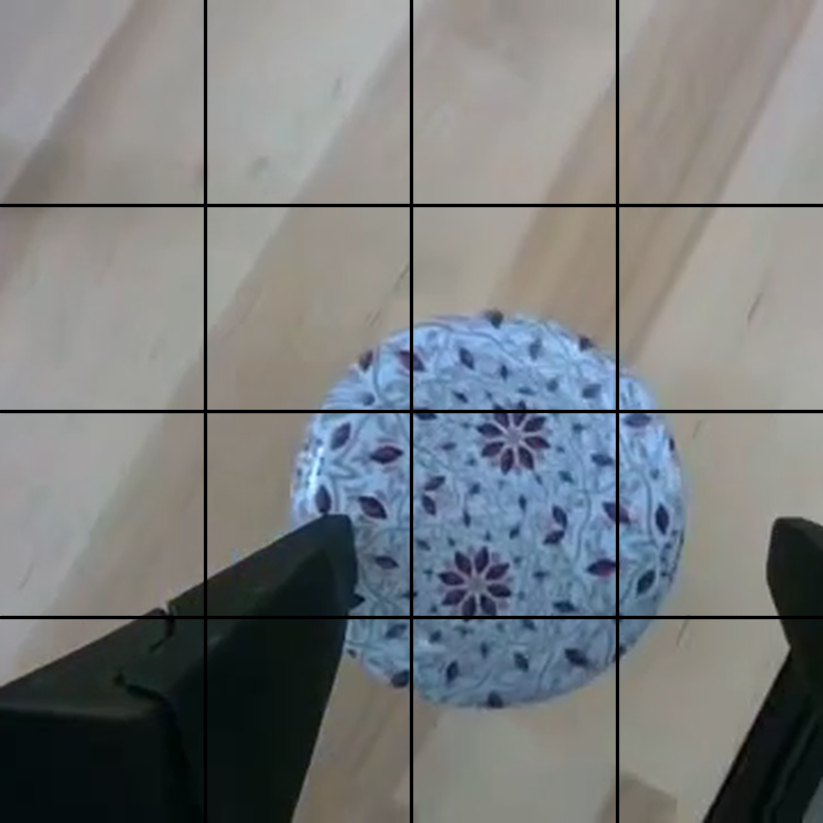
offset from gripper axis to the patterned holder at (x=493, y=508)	1.1 cm left, 0.4 cm up.
